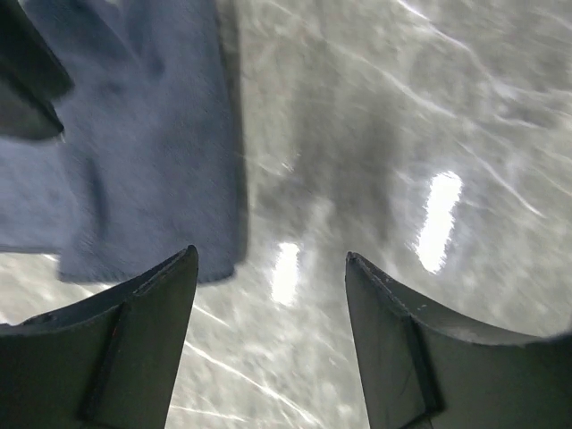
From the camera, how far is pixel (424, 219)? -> around 0.183 m
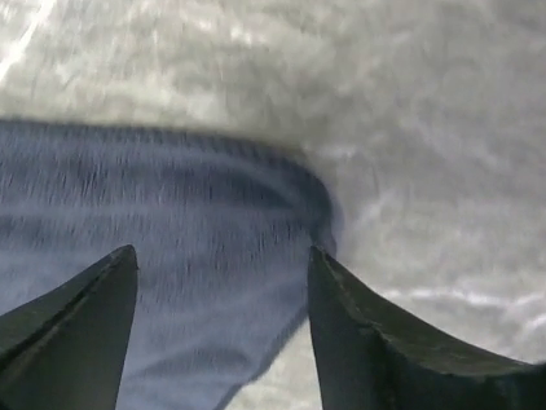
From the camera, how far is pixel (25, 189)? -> around 0.180 m
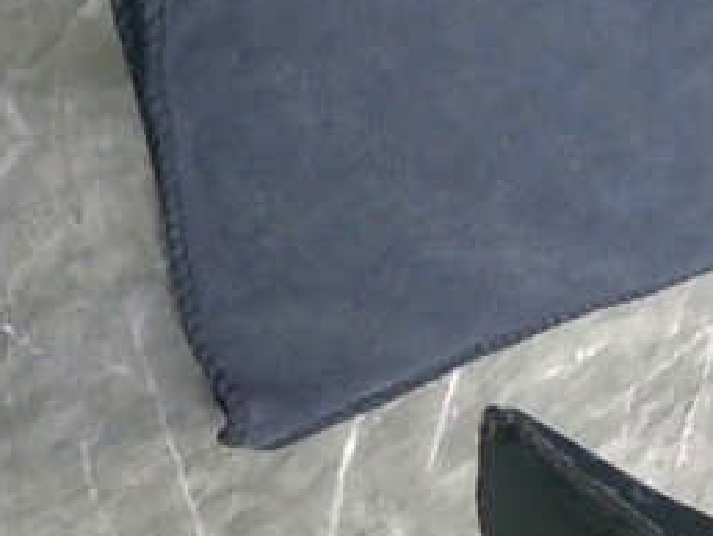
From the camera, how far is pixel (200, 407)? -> around 0.279 m
